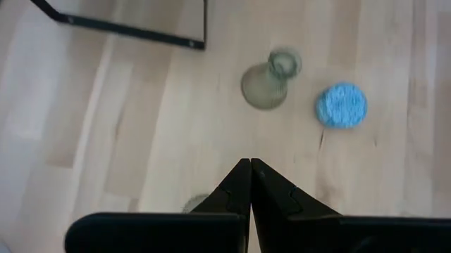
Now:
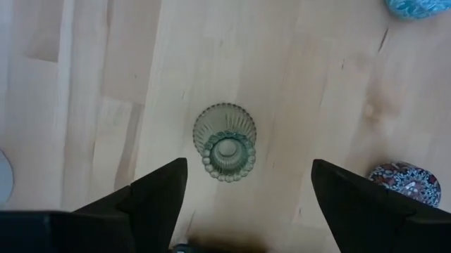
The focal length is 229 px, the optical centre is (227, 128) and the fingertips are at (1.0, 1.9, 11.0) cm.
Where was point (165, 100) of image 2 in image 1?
[157, 194]
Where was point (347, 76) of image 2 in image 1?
[300, 168]
